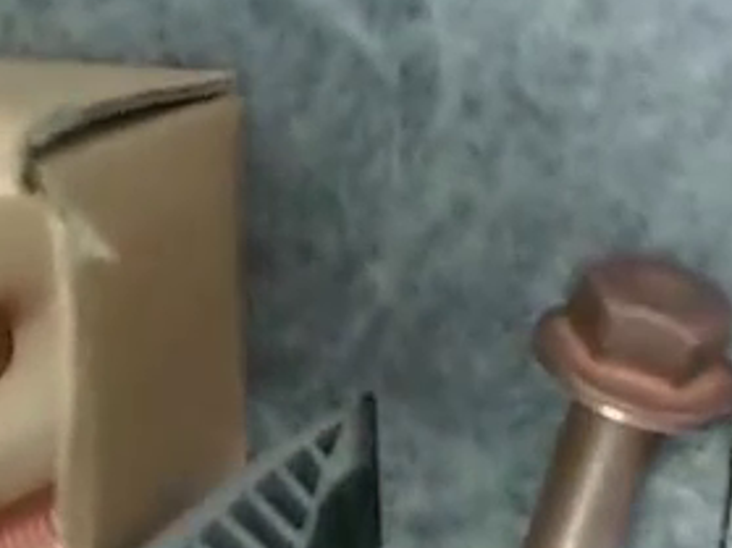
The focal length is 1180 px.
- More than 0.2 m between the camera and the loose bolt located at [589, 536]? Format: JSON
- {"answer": false}
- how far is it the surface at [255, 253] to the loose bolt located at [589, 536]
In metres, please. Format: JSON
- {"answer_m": 0.049}
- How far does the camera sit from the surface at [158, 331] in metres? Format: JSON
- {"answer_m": 0.118}
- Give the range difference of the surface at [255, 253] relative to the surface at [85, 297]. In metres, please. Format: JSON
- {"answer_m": 0.033}
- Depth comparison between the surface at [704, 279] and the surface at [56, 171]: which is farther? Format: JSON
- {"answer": "surface at [704, 279]"}
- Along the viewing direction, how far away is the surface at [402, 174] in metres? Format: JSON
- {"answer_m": 0.130}
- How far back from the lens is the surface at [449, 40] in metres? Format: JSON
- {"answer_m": 0.124}
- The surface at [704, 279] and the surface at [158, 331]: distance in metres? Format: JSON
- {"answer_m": 0.056}
